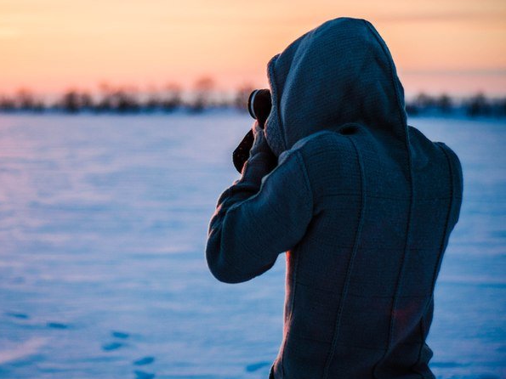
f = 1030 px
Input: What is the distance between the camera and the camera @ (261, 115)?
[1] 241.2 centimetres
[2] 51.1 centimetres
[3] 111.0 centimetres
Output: [1]
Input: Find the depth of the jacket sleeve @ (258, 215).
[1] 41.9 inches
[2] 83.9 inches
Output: [2]
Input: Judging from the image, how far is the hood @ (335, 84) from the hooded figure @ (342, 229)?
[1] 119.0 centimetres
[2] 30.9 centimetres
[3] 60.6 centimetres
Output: [2]
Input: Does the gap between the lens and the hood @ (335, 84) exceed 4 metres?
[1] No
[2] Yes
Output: [1]
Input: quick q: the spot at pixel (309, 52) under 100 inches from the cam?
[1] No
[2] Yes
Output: [2]
